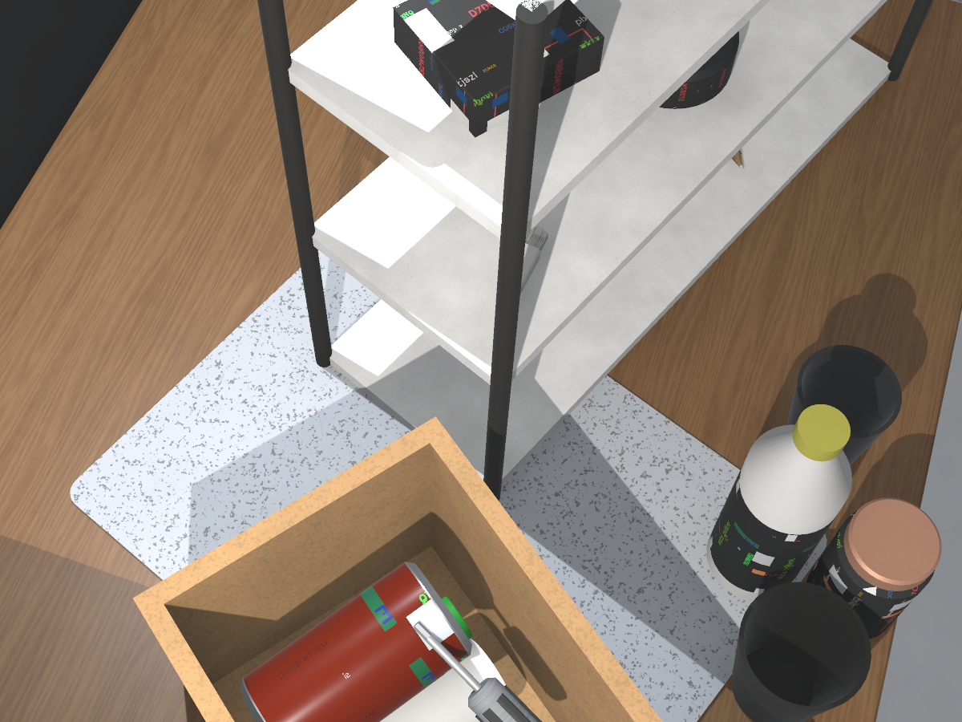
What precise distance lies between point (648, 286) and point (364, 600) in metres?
0.379

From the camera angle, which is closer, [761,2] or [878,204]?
[761,2]

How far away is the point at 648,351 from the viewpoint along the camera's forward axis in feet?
3.431

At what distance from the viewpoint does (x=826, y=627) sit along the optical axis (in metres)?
0.886

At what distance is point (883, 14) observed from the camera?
3.980 feet

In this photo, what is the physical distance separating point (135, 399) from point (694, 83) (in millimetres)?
457

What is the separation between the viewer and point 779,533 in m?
0.847

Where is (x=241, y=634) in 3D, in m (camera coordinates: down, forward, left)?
(0.172, 0.873, 0.150)

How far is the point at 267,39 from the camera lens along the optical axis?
71.8 cm

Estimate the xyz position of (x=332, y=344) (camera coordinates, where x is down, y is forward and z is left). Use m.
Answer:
(-0.012, 1.026, 0.110)

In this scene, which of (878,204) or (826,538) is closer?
(826,538)

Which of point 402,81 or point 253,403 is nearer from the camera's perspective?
point 402,81

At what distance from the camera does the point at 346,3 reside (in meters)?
1.203

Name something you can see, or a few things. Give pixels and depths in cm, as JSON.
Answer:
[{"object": "cup", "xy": [798, 654], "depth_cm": 92.7}, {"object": "bottle", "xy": [782, 503], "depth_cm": 82.3}]

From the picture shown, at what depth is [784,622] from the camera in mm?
902

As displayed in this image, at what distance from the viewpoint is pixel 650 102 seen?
2.415 feet

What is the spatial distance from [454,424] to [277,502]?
136mm

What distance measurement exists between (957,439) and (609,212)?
1224 mm
